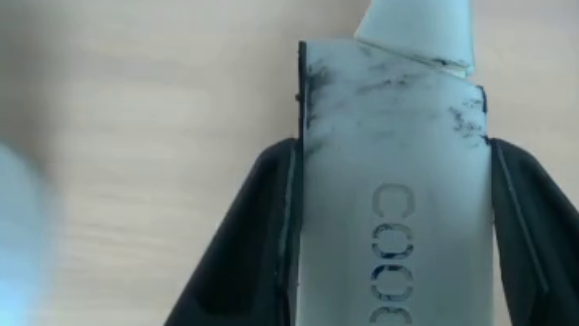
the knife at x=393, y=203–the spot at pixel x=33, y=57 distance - 0.375 meters.
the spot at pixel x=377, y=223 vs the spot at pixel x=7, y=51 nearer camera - The spot at pixel x=377, y=223.
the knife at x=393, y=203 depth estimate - 0.133 meters.
